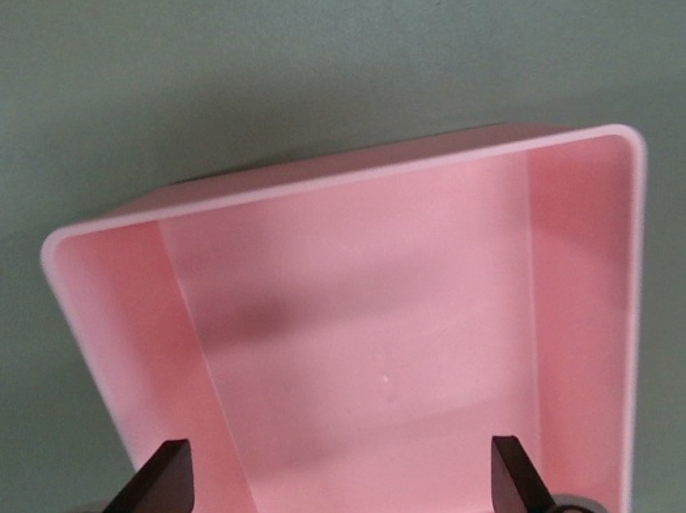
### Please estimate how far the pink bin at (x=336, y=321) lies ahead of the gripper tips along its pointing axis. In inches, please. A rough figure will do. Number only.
6

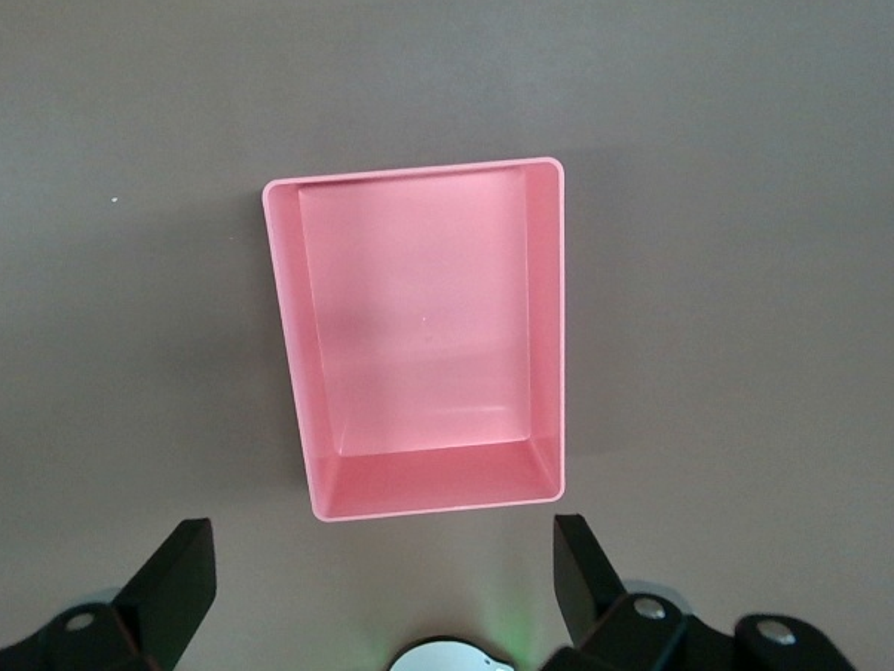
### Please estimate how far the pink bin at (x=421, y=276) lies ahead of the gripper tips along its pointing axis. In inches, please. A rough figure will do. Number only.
16

